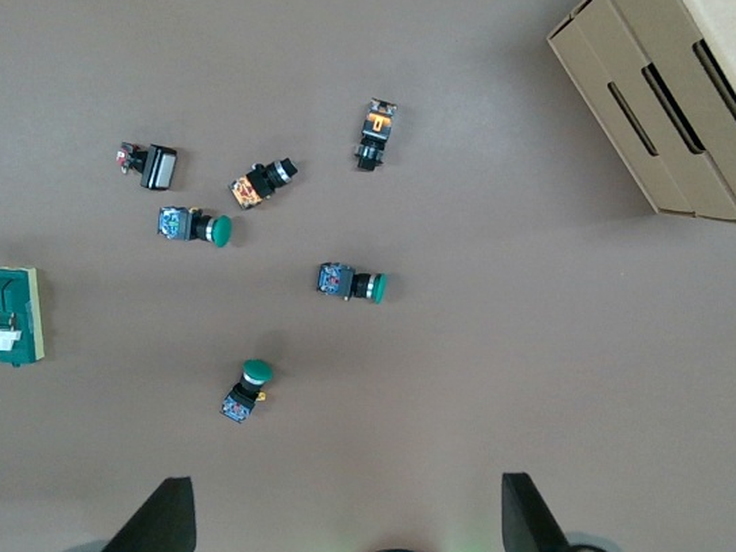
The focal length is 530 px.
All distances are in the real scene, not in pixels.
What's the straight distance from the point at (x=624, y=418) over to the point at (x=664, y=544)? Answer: 20.0 cm
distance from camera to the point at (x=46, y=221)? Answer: 65.7 cm
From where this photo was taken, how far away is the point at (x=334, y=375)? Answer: 67.3 cm
